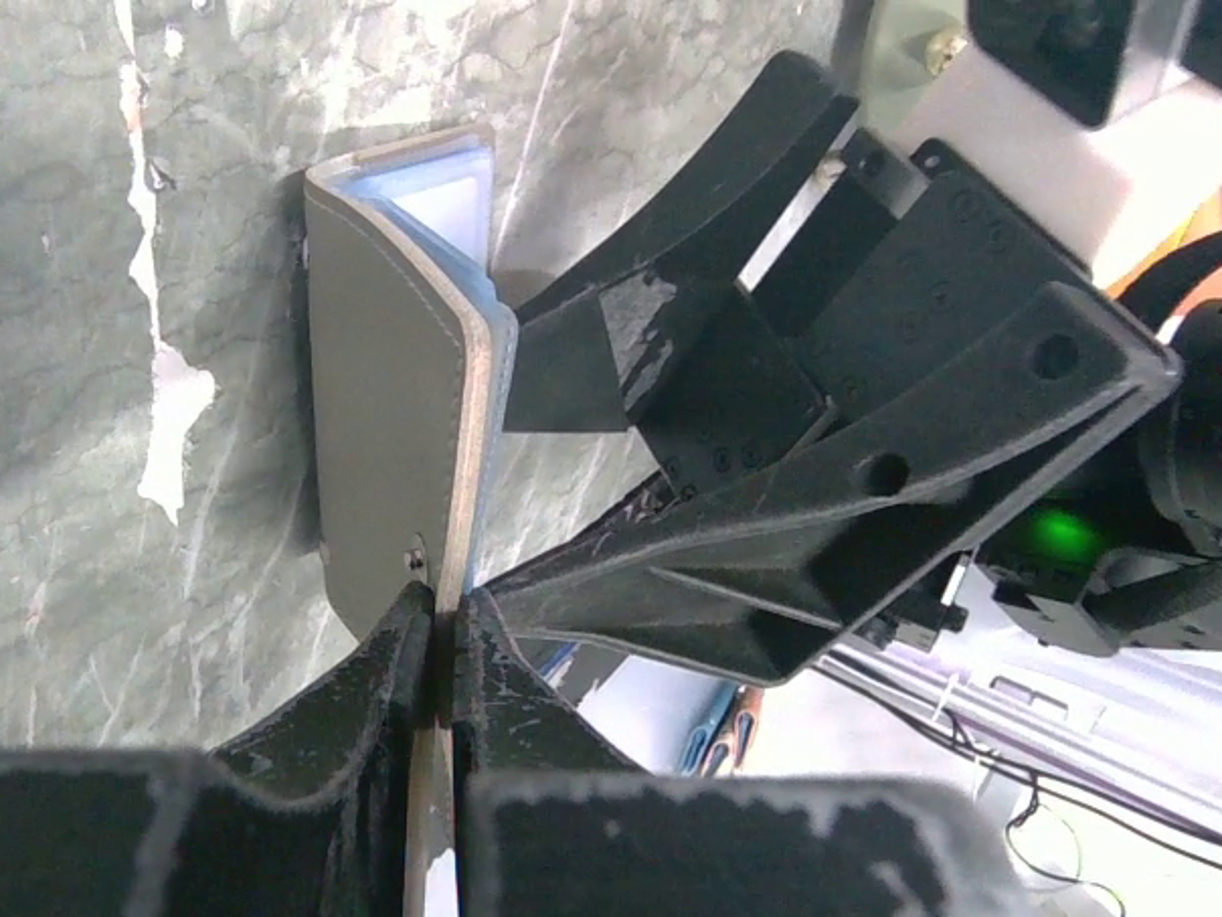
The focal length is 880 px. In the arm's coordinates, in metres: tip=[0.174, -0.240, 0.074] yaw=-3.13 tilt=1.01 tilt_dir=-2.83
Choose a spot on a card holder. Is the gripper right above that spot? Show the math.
Card holder: pixel (383, 405)
Where the gripper would land: (175, 461)
Offset right in the picture: about 0.016 m
Offset up in the picture: about 0.020 m
Picture right, in the arm's axes = (cos(yaw), sin(yaw)) = (cos(-3.13), sin(-3.13)) = (-1.000, -0.012)
Picture up, in the arm's axes = (-sin(yaw), cos(yaw)) = (0.012, -1.000)
Move = offset right * picture right + offset up * picture up = 0.016 * (-1.000, -0.012) + 0.020 * (0.012, -1.000) = (-0.016, -0.020) m
Goal = tip + move = (0.174, -0.240) + (-0.016, -0.020) = (0.158, -0.260) m
Distance to move = sqrt((-0.016)^2 + (-0.020)^2) = 0.026 m
Lined up (within 0.02 m)? 0.026 >= 0.02, so no
